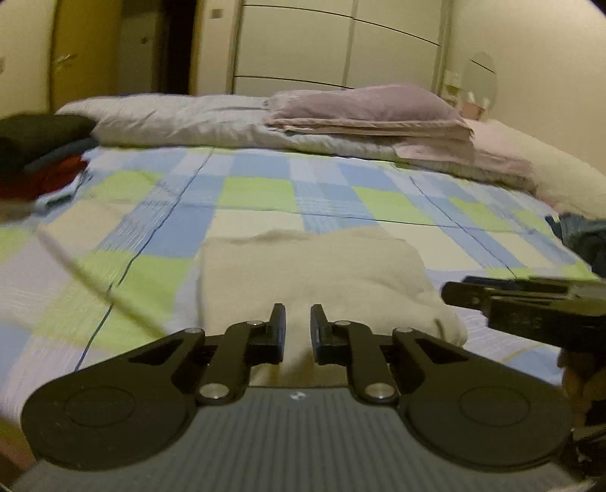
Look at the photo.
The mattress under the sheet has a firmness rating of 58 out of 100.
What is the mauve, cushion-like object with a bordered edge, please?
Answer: A pillow.
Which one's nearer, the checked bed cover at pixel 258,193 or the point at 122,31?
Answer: That would be the checked bed cover at pixel 258,193.
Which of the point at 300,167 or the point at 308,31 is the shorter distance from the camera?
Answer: The point at 300,167 sits closer.
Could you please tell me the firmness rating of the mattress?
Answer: The mattress has a firmness rating of 58 out of 100.
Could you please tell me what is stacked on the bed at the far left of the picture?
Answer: It is a pile of folded clothes or fabric in dark and red colours.
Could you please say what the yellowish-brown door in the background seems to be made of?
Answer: The door seems to be made of wood.
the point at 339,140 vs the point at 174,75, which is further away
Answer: The point at 174,75 is the farther one.
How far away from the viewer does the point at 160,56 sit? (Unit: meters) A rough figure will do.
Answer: Maybe 2.4 metres.
